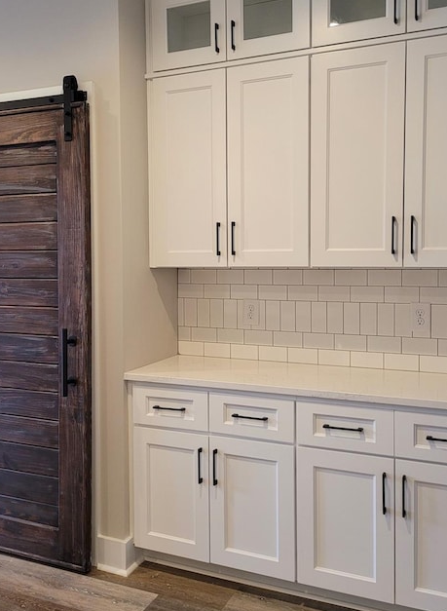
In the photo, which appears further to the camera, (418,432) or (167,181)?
(167,181)

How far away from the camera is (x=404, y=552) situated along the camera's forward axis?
234 cm

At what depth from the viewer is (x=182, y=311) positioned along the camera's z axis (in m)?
3.33

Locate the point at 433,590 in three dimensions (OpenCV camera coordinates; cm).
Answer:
(81, 110, 231)

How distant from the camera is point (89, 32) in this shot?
2.79 metres

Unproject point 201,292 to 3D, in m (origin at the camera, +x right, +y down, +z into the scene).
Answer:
(-0.13, -0.07, 3.28)

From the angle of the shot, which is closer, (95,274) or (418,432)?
(418,432)

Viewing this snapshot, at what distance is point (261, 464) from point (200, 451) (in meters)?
0.29

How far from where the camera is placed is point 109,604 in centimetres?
253

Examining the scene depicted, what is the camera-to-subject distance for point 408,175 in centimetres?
253

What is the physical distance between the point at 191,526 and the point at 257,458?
0.49 metres

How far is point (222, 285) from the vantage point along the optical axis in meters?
3.23

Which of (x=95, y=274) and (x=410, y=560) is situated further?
(x=95, y=274)

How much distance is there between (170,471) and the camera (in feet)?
9.07

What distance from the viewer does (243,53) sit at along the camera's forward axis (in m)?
2.77

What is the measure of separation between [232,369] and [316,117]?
1.23 m

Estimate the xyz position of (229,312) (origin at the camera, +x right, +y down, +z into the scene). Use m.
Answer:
(0.03, 0.04, 3.22)

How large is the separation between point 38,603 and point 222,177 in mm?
2089

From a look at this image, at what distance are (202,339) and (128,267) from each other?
69cm

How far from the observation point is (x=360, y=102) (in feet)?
8.51

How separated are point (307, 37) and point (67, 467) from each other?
2268mm
